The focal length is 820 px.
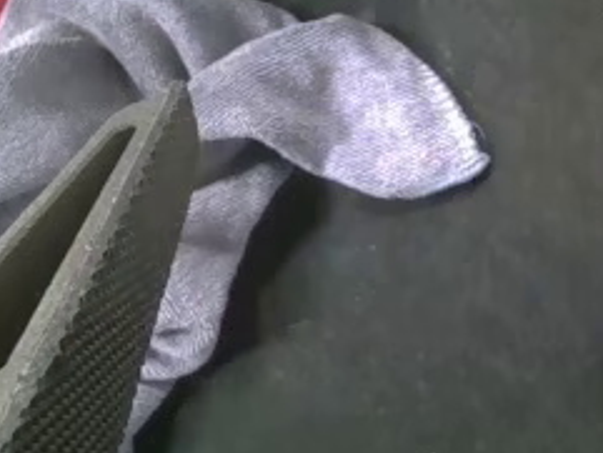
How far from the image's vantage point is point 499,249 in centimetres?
24.5

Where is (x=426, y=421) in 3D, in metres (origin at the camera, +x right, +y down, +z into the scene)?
(0.038, 0.059, 0.247)

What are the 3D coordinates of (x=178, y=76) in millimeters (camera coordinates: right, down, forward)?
(-39, -49, 270)

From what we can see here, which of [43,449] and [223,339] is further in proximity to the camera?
[223,339]

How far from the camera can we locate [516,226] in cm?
24.4

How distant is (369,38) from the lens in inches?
10.08

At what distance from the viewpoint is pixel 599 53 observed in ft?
0.789

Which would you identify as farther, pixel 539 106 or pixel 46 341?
pixel 539 106

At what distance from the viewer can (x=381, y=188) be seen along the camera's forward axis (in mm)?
254

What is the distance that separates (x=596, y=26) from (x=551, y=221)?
0.210 ft

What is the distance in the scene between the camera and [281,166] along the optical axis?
0.268 meters

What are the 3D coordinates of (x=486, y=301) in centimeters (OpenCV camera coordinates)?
(5.7, 2.3, 24.5)

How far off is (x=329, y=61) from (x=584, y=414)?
5.16 inches

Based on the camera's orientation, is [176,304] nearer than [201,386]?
Yes

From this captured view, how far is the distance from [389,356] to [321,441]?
0.111ft

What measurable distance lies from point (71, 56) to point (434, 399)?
0.504 ft

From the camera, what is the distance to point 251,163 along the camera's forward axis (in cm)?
26.5

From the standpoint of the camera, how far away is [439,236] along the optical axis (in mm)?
254

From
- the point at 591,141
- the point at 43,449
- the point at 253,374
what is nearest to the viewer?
the point at 43,449

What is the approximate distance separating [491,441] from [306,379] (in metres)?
0.062

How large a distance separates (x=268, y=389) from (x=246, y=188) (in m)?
0.065

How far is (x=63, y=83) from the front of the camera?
257 millimetres

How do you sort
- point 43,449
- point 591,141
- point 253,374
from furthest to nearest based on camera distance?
1. point 253,374
2. point 591,141
3. point 43,449
